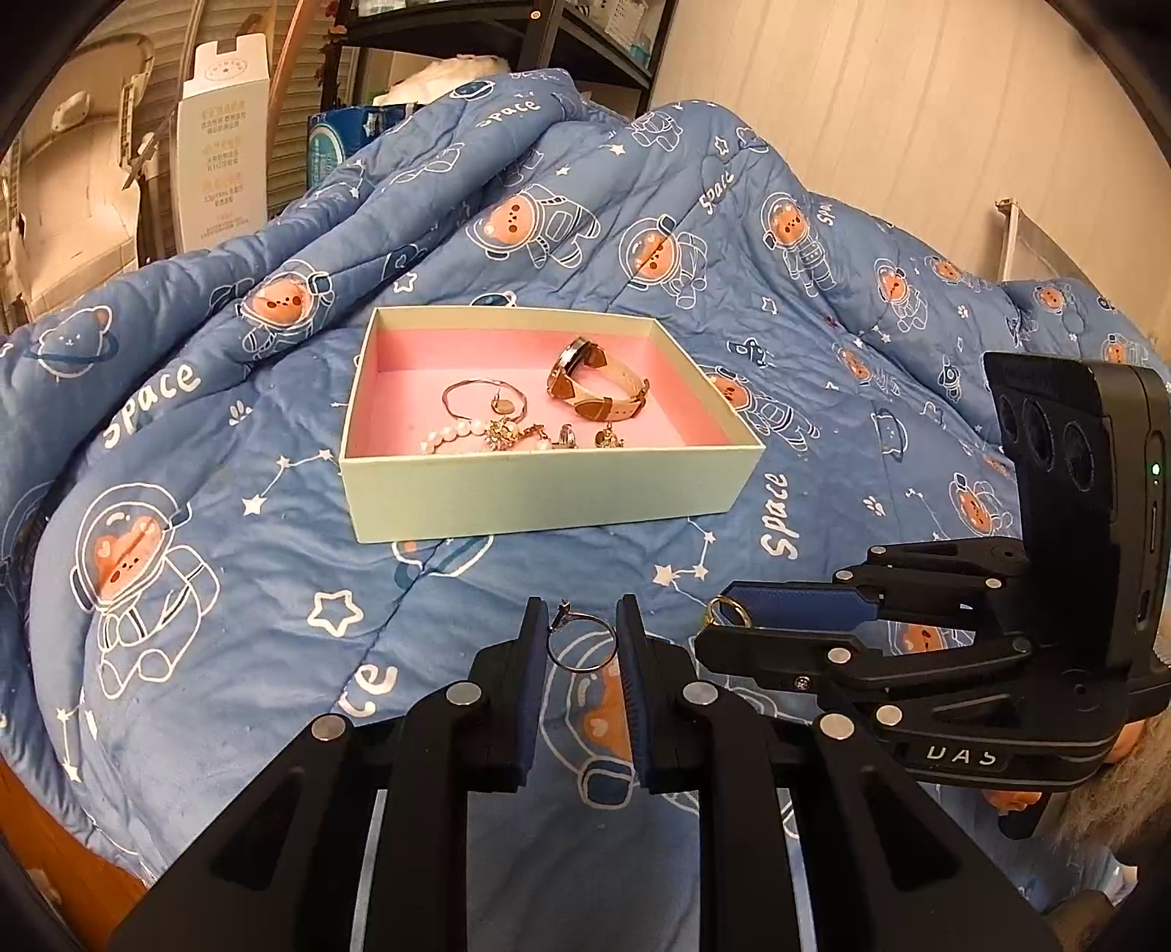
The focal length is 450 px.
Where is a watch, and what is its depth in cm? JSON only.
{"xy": [599, 408], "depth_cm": 27.3}
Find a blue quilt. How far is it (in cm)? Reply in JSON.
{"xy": [221, 530], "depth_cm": 15.4}
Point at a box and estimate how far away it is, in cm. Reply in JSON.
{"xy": [689, 454], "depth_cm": 20.1}
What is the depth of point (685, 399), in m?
0.281
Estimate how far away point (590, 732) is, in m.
0.146
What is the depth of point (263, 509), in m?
0.171
